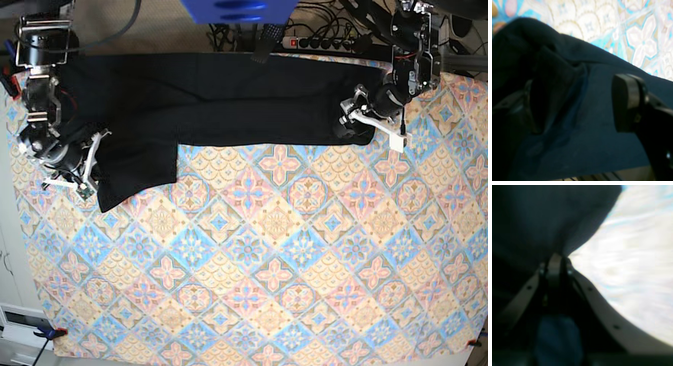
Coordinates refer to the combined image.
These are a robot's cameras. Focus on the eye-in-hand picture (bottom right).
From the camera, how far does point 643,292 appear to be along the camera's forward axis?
0.227m

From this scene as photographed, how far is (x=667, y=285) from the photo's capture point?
24.5cm

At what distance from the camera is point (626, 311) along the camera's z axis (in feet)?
0.724

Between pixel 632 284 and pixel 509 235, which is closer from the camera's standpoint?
pixel 509 235

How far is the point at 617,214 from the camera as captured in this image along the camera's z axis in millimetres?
182

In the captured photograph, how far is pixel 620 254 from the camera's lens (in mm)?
195

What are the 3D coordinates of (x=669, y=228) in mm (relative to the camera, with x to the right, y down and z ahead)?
(123, -68, 221)

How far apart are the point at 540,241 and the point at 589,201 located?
0.232ft

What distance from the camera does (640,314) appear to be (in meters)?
0.234

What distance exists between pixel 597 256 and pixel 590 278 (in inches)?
1.15

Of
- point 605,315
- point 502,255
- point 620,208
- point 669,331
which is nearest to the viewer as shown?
point 605,315

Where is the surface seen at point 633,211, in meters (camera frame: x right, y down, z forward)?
(0.064, -0.082, 0.190)

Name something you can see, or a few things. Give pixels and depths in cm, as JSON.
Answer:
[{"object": "T-shirt", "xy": [497, 235], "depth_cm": 12.9}]

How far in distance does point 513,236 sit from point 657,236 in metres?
0.194

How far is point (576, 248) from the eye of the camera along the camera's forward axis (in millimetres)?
160

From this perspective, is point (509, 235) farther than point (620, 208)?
No

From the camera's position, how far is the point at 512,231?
13.4 centimetres

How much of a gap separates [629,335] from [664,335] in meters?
0.262
